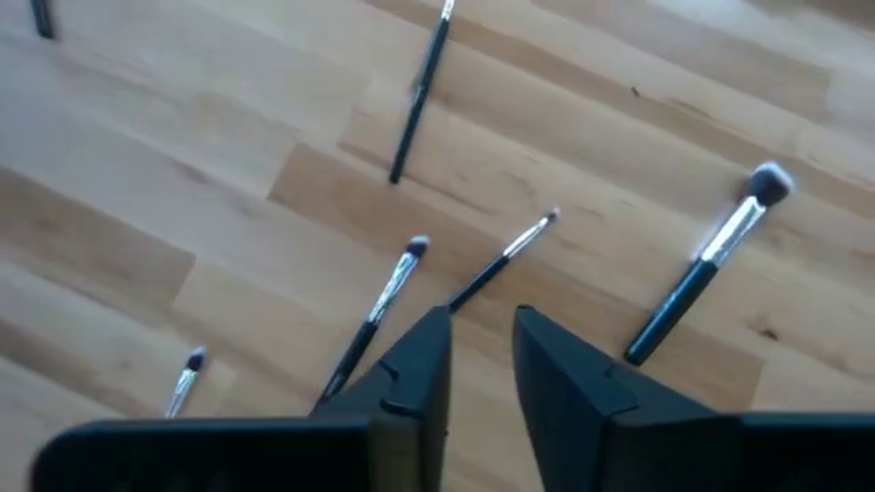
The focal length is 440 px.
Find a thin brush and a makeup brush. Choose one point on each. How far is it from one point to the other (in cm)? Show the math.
Thin brush: at (417, 245), depth ≈ 24.5 cm
Makeup brush: at (770, 183), depth ≈ 25.3 cm
Offset in the image plane ≈ 20.6 cm
Depth offset = 25.3 - 24.5 = 0.8 cm
Distance = sqrt(offset in the image plane^2 + depth offset^2) = sqrt(20.6^2 + 0.8^2) = 20.6 cm
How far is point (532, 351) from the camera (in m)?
0.086
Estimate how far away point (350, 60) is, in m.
0.262
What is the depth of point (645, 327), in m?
0.242
